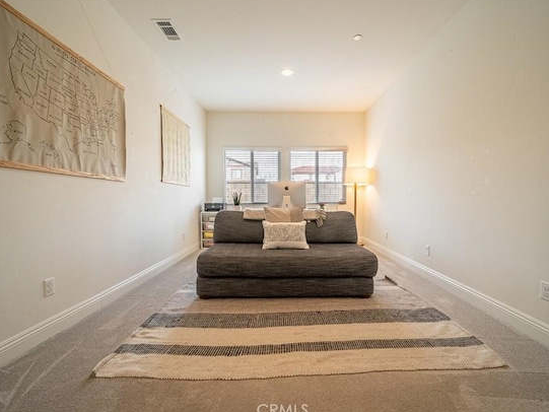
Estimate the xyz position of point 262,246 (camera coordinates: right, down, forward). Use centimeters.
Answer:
(-12, 42, 276)

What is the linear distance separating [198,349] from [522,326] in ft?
7.05

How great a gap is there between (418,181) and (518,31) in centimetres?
163

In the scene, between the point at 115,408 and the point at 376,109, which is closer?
the point at 115,408

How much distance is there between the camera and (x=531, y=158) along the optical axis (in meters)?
1.67

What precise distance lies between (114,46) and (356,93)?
135 inches

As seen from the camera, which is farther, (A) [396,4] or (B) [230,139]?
(B) [230,139]

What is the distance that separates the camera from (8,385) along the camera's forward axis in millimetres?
1333

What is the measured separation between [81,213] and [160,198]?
4.29ft

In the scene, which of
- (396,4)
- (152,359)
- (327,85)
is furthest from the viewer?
(327,85)

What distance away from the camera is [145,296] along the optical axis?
8.13 feet

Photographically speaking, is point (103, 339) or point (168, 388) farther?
point (103, 339)

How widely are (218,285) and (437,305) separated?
1.88 m

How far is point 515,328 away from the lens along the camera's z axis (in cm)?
179

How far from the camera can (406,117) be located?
3440 millimetres

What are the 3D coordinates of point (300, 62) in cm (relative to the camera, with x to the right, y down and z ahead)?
(34, -180, 324)

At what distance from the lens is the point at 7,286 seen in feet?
4.96

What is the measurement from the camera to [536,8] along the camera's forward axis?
1629 millimetres

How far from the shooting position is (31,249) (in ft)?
5.41

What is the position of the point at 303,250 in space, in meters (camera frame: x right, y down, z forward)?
(0.29, 0.43, 2.55)

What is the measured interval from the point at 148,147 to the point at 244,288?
1943mm

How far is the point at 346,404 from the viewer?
118cm

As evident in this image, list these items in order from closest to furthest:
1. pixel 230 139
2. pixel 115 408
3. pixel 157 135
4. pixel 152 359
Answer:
pixel 115 408
pixel 152 359
pixel 157 135
pixel 230 139
